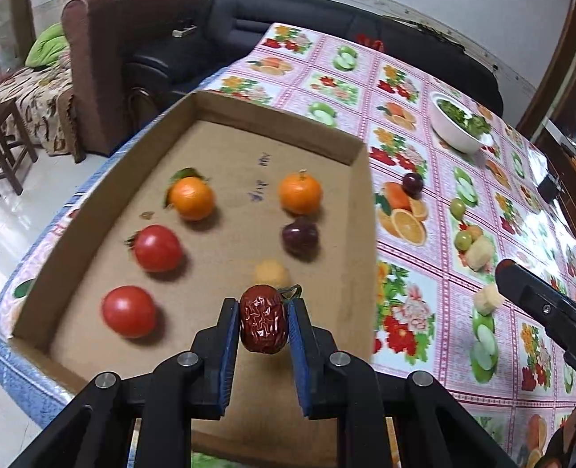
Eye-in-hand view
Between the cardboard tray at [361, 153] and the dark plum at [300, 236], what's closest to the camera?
The dark plum
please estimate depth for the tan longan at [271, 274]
~0.173m
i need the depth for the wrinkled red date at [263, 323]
~0.112m
